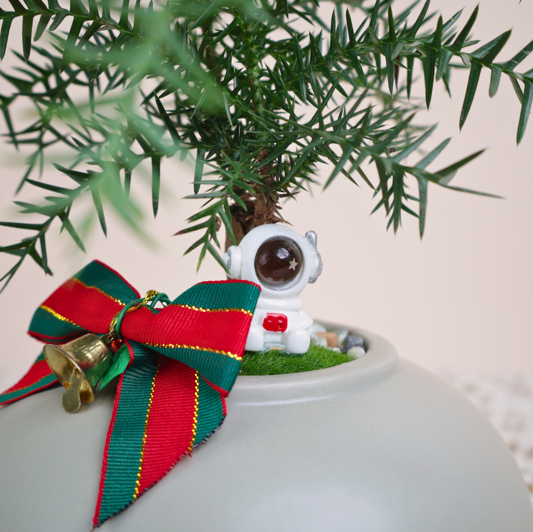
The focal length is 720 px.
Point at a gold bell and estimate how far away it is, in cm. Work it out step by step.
Pixel: (79, 367)
Opposite edges: (67, 412), (87, 334)
Apparent span = √((87 − 67)² + (412 − 334)²) = 81 px
True span ≈ 2.0 cm
Depth = focal length × true span / apparent span = 720 × 2.0 / 81 = 17.8 cm
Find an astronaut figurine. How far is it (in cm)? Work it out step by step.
Pixel: (277, 285)
Opposite edges: (271, 224), (284, 352)
Apparent span = √((284 − 271)² + (352 − 224)²) = 129 px
True span ≈ 3.5 cm
Depth = focal length × true span / apparent span = 720 × 3.5 / 129 = 19.5 cm
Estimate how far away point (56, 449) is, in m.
0.169
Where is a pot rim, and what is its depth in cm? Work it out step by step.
Pixel: (321, 379)
Opposite edges: (228, 401), (397, 357)
Apparent span = √((397 − 228)² + (401 − 357)²) = 175 px
True span ≈ 4.3 cm
Depth = focal length × true span / apparent span = 720 × 4.3 / 175 = 17.7 cm
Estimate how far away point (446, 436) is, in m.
0.179
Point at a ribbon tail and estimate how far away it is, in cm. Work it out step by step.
Pixel: (152, 425)
Opposite edges: (97, 526), (184, 365)
Apparent span = √((184 − 97)² + (526 − 365)²) = 183 px
True span ≈ 4.3 cm
Depth = focal length × true span / apparent span = 720 × 4.3 / 183 = 16.9 cm
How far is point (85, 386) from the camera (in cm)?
18.1
